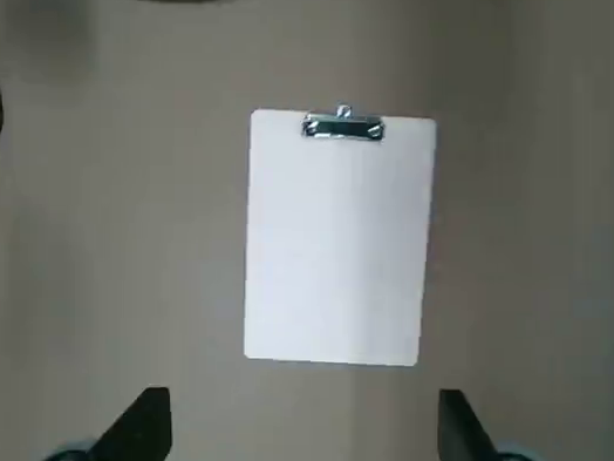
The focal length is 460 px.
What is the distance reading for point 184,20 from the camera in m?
0.550

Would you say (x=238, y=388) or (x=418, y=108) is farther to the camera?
(x=238, y=388)

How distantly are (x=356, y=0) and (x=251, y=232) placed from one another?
301 mm

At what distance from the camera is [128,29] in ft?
1.817

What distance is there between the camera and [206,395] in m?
0.582

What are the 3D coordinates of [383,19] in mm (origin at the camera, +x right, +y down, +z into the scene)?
(91, -248, 539)

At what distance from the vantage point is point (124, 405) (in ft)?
1.926

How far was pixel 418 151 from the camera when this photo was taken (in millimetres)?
547

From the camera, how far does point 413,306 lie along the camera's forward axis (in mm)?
561

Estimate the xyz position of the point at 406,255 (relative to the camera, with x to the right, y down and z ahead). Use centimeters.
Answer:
(12.3, 3.1, 55.7)

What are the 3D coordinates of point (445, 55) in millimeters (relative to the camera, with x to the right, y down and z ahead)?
(165, -207, 538)

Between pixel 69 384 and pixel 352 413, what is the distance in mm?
365

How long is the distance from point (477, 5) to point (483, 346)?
1.357 ft

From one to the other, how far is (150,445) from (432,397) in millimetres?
511

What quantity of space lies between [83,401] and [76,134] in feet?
1.107

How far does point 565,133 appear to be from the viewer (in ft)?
1.761

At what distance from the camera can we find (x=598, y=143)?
53.6 centimetres

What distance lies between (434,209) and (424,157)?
0.064m

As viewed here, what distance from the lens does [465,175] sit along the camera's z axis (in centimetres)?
54.6
